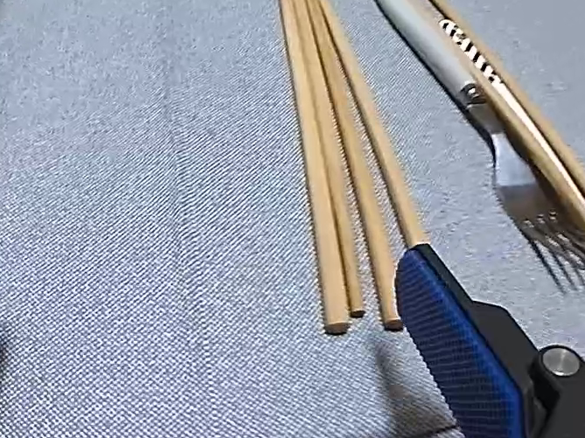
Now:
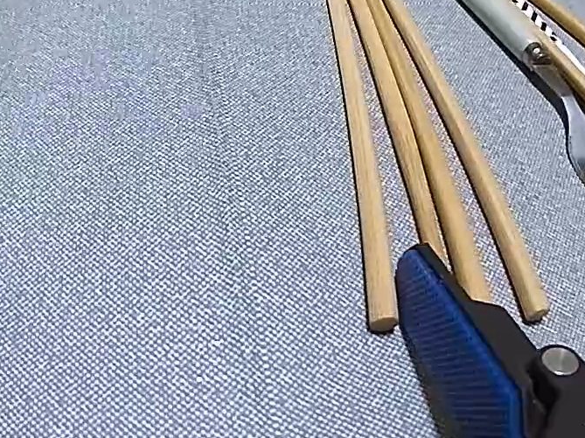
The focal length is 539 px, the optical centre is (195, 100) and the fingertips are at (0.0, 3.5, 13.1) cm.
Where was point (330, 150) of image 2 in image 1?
[273, 181]
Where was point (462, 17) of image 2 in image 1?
[408, 60]
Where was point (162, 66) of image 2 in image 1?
[133, 106]
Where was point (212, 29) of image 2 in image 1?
[178, 73]
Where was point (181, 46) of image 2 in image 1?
[151, 89]
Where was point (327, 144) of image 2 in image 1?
[271, 176]
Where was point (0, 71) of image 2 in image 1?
out of view
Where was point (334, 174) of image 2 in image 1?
[275, 201]
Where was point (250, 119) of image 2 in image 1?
[205, 154]
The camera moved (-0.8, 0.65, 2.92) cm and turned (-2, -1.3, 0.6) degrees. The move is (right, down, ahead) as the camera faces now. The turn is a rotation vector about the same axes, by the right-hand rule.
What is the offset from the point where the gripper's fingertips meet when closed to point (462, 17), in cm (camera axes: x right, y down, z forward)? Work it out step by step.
Match in image 1: (408, 60)
Lens distortion: too large to triangulate
Depth ≈ 20.6 cm
Right of the camera ≈ 11.3 cm
Down from the camera ≈ -3.5 cm
From the fingertips = (right, down, depth) − fingertips = (11.3, -3.5, 20.6) − (0.0, 3.5, 13.1) = (11.3, -7.0, 7.5) cm
If I closed now, would that point be between the fingertips? no
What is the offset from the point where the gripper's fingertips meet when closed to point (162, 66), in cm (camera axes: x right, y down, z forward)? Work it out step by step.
Match in image 1: (133, 106)
Lens distortion: small
Corrected for the turn = (133, 106) rotated by (2, 1.3, -0.6) degrees = (145, 88)
Shift in y = 88 − 66 = 22 px
Pixels from centre = 88 − 100 = -12 px
Depth = (focal length × move down − pixels from centre × move ahead) / shift = (539 × 0.65 − (-12) × 2.92) / 22 = (350.35 − (-35.04)) / 22 = 385.39 / 22 = 17.5 cm
Right of the camera = (x − centre x) × depth / focal length = (162 − 195) × 17.5 / 539 = -1.1 cm
Down from the camera = (y − centre y) × depth / focal length = (66 − 100) × 17.5 / 539 = -1.1 cm
From the fingertips = (right, down, depth) − fingertips = (-1.1, -1.1, 17.5) − (0.0, 3.5, 13.1) = (-1.1, -4.6, 4.4) cm
If I closed now, would that point be between the fingertips? no
